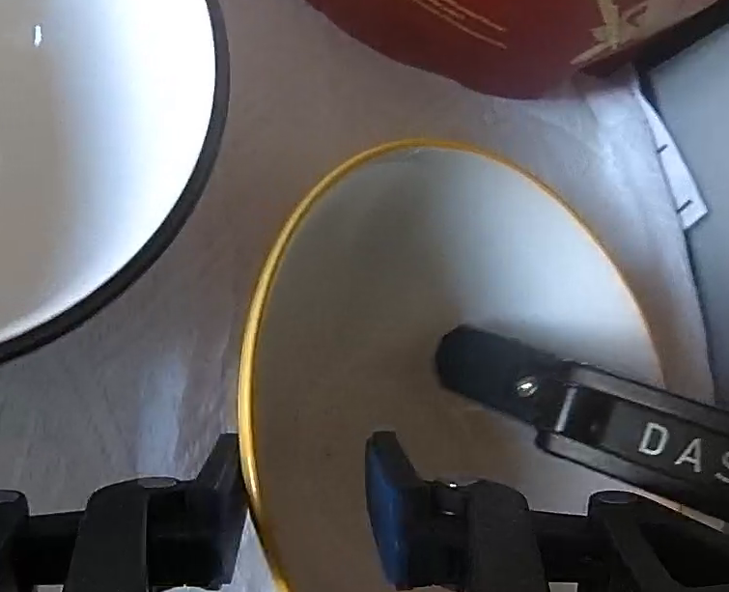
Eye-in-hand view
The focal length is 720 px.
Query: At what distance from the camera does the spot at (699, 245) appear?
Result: 33.1 cm
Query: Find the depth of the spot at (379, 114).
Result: 27.7 cm
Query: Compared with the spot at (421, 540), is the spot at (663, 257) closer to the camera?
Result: no
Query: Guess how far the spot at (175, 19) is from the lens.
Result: 14.4 cm
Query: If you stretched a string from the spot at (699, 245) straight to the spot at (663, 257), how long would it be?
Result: 2.8 cm
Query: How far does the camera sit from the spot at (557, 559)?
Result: 9.2 cm
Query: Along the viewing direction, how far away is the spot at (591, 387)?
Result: 15.9 cm
